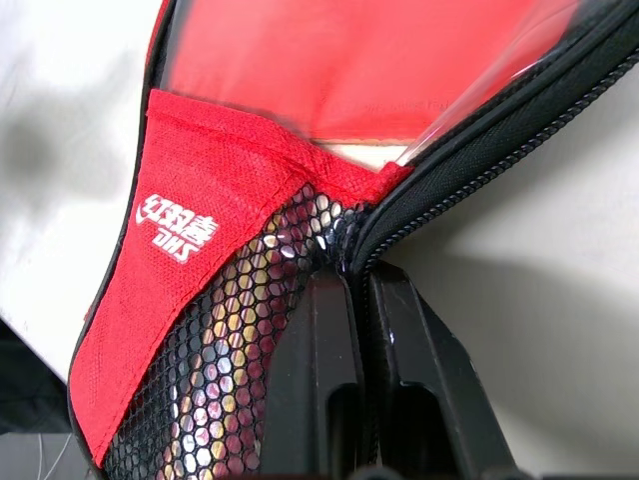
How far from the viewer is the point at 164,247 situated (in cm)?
11.7

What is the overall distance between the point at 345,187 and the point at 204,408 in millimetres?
64

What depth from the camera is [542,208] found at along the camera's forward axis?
0.297ft

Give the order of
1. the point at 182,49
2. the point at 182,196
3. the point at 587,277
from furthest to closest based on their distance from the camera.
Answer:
1. the point at 182,49
2. the point at 182,196
3. the point at 587,277

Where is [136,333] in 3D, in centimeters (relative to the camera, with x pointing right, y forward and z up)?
(-5.4, 11.9, -2.8)

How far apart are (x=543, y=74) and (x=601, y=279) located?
47 mm

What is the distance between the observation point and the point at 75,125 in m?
0.220

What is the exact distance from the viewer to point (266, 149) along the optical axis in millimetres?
106

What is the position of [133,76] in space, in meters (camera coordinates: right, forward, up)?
(-0.093, 0.200, 0.084)

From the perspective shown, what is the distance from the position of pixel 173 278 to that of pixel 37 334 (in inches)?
5.36

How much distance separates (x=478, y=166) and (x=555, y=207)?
3.1cm

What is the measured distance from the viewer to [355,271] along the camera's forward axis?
8.5 centimetres

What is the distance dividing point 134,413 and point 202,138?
0.086 meters

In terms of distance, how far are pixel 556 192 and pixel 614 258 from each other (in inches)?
0.72

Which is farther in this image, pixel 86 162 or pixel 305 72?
pixel 86 162

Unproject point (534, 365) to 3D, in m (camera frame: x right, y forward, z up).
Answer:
(0.049, 0.088, -0.028)

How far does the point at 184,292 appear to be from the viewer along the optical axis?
0.354 ft

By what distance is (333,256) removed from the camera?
0.093m

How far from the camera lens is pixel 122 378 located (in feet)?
0.391

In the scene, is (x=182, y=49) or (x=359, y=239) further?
(x=182, y=49)

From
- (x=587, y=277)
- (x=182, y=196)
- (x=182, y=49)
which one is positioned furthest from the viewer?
(x=182, y=49)

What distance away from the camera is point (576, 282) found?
0.282 feet

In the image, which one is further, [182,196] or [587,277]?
[182,196]
